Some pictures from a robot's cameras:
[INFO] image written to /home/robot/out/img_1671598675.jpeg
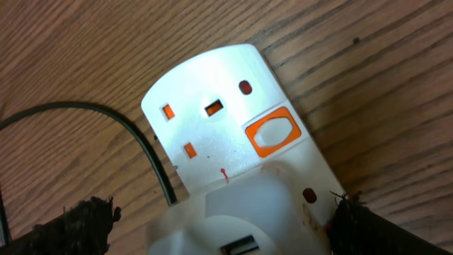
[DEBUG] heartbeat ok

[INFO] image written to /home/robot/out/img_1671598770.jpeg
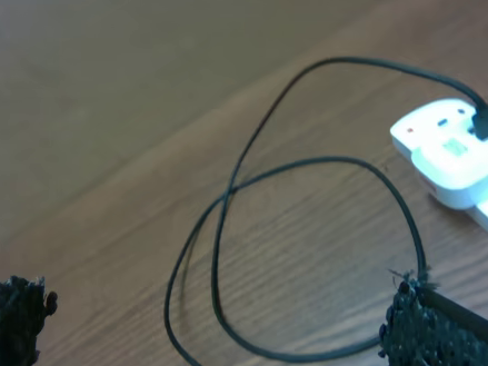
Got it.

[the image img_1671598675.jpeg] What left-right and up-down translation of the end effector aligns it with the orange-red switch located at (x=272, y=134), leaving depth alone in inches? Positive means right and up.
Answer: (+0.8, +1.0)
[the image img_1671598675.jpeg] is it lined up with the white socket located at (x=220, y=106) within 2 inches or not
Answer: yep
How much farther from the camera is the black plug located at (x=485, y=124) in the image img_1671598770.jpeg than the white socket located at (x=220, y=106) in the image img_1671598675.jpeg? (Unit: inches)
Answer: 4.8
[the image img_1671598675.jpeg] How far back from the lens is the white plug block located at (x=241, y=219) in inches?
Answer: 2.9
